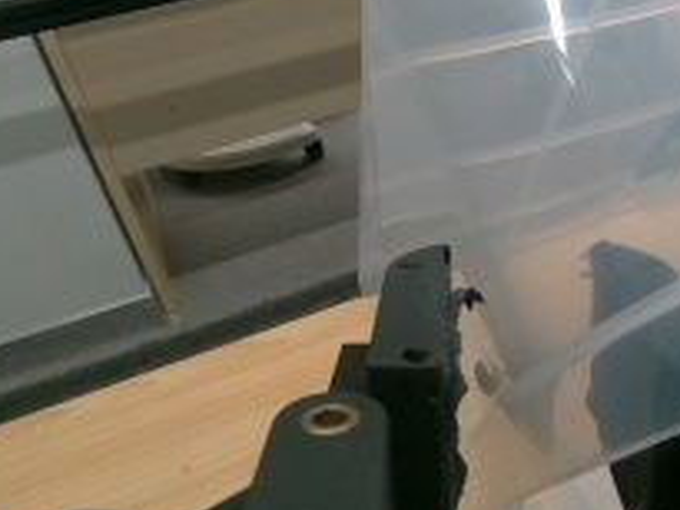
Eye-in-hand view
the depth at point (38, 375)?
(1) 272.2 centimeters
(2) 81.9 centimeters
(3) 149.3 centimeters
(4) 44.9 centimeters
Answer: (3) 149.3 centimeters
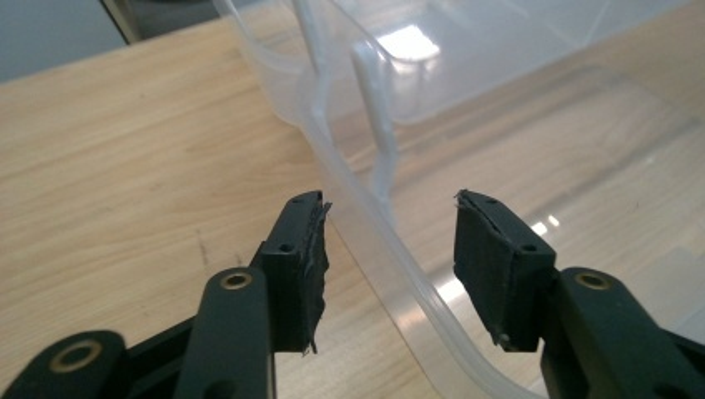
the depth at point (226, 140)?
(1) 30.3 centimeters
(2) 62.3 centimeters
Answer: (1) 30.3 centimeters
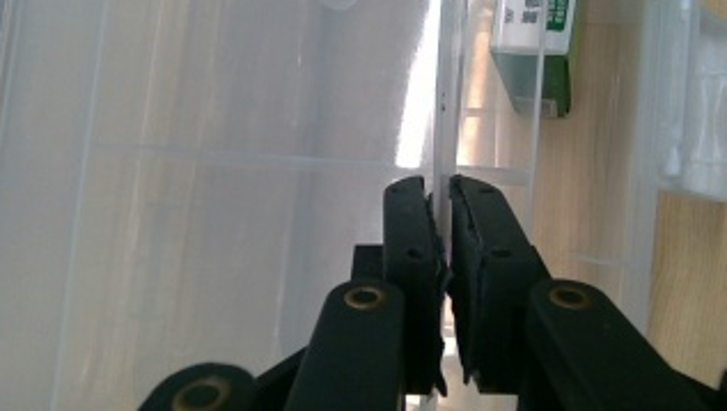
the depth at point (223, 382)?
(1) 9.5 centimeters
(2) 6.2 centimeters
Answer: (2) 6.2 centimeters
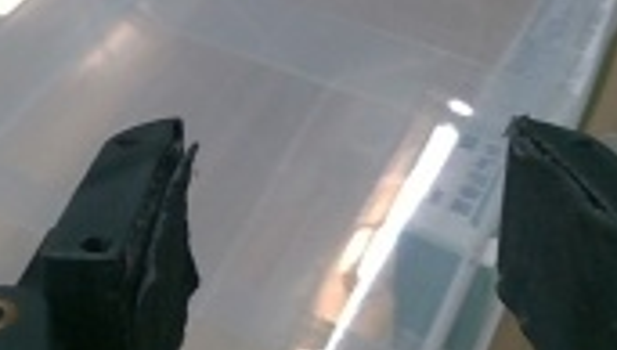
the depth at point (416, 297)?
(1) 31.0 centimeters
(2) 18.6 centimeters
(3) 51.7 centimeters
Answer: (1) 31.0 centimeters
